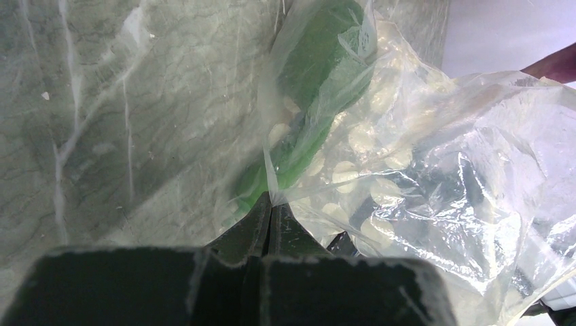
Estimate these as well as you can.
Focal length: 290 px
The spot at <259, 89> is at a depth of 20.6cm.
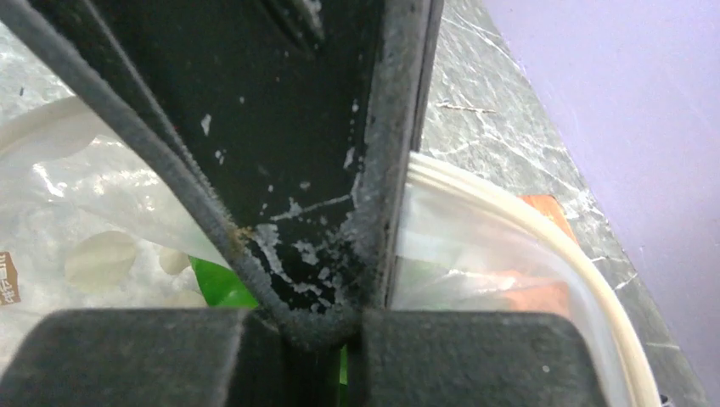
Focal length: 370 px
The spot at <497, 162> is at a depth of 45.0cm.
